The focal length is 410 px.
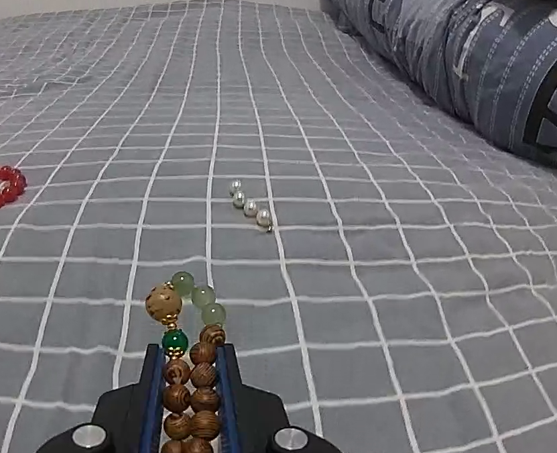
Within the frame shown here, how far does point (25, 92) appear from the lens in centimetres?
57.6

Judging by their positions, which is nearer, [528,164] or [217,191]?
[217,191]

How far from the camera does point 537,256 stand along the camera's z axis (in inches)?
12.12

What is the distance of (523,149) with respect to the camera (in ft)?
1.696

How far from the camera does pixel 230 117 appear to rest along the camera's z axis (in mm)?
506

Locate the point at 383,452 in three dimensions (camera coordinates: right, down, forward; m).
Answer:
(0.054, 0.103, 0.170)

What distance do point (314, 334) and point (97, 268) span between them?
141 millimetres

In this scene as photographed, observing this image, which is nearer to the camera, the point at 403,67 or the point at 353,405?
the point at 353,405

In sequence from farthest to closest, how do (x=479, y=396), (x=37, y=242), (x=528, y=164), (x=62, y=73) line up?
(x=62, y=73) → (x=528, y=164) → (x=37, y=242) → (x=479, y=396)

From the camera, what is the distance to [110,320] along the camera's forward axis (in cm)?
21.3

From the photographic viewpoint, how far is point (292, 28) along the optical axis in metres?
0.969

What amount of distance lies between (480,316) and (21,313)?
291 millimetres

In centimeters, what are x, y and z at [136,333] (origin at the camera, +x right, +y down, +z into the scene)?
(-7.6, 5.8, 20.9)

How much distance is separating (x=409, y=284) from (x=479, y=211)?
0.447ft

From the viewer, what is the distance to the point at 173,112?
1.674 ft

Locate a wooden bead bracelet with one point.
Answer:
(190, 411)

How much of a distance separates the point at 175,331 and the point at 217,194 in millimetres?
225

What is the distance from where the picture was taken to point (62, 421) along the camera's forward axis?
0.512 ft
